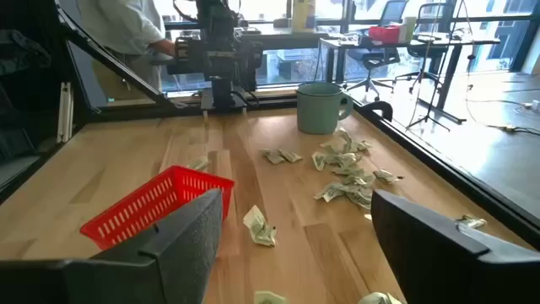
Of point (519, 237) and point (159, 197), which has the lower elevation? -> point (519, 237)
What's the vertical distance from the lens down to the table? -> about 28.4 cm
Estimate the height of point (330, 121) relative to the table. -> about 2.5 cm
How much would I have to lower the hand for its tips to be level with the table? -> about 21.3 cm
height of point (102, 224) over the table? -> about 5.1 cm
